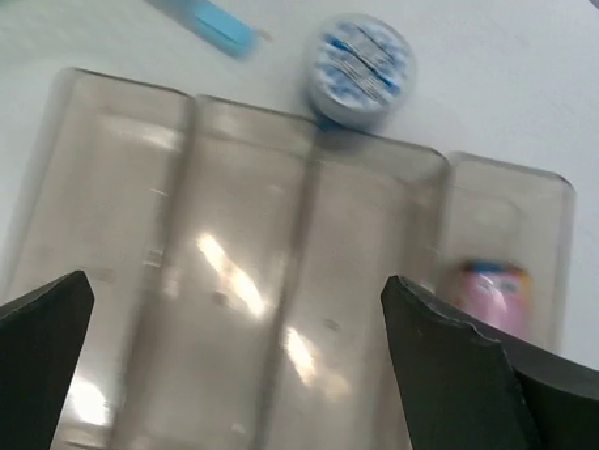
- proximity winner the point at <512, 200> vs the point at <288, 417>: The point at <288, 417>
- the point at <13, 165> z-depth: 0.341 metres
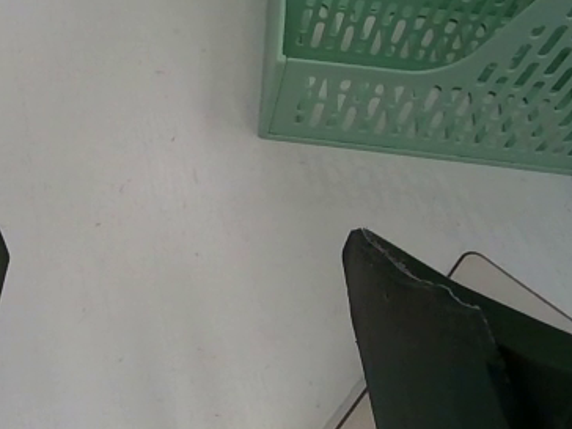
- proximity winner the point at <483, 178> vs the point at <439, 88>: The point at <439, 88>
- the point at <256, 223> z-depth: 0.439 metres
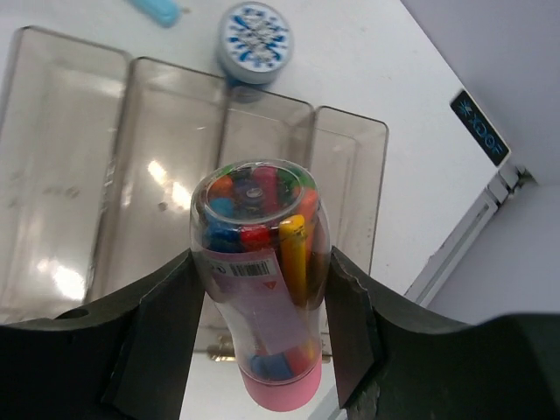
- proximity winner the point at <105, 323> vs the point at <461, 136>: The point at <105, 323>
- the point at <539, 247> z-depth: 0.400 metres
